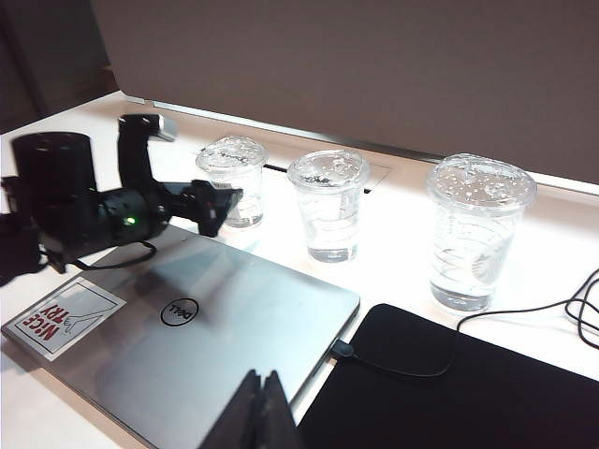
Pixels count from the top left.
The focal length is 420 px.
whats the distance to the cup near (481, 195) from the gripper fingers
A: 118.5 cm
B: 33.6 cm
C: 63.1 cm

B

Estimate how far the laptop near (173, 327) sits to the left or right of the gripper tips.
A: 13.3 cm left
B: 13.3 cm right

A

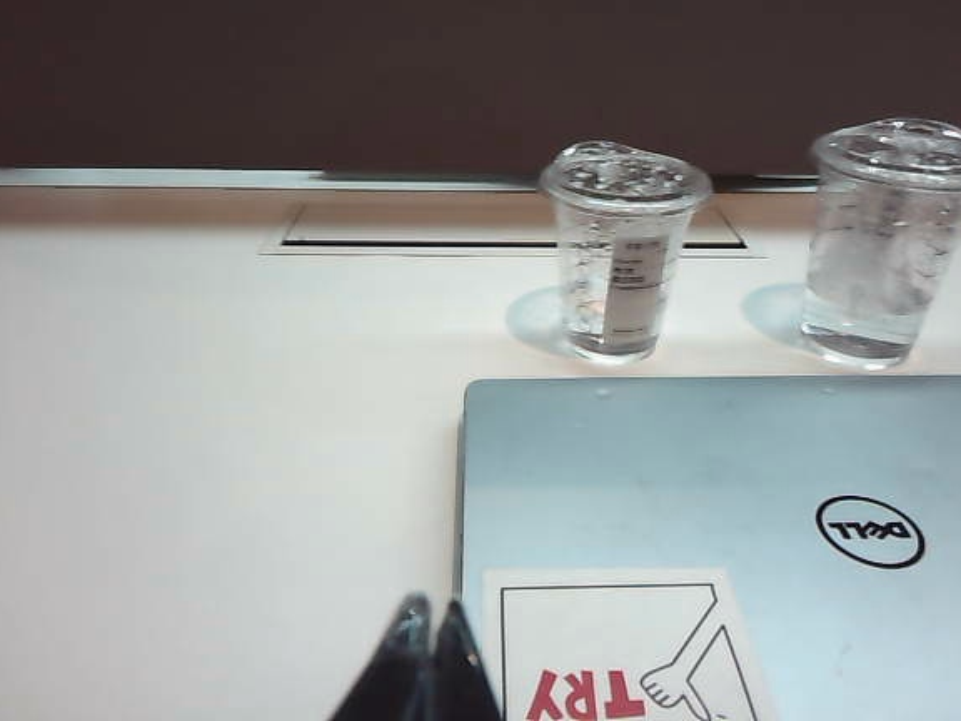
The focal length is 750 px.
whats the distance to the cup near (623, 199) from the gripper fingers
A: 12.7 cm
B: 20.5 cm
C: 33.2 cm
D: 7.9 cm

C

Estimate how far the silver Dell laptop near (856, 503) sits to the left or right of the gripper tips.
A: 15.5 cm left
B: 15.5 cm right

B

